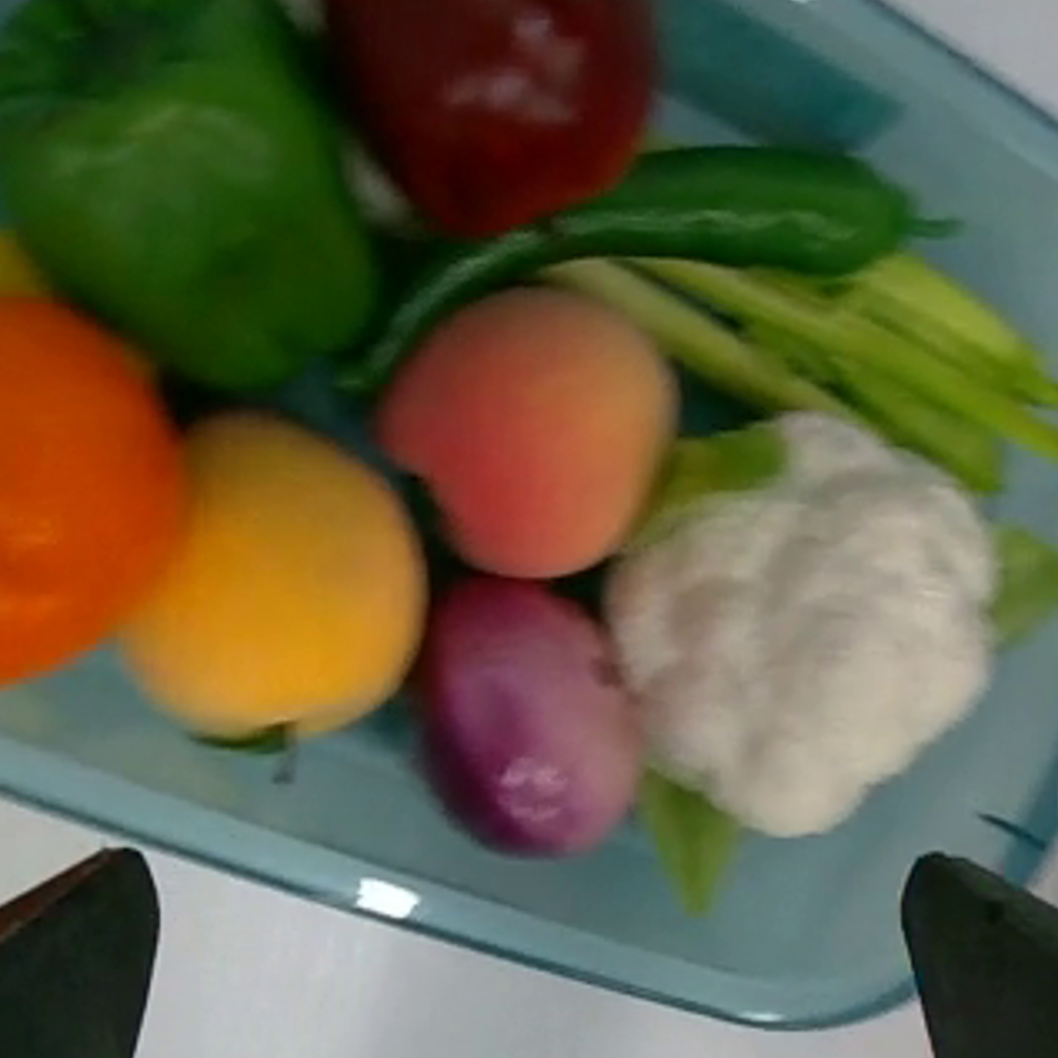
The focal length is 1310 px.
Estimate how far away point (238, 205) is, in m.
0.27
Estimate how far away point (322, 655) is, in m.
0.31
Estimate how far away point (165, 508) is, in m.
0.28
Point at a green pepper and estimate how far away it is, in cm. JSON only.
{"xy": [161, 128], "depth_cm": 25.3}
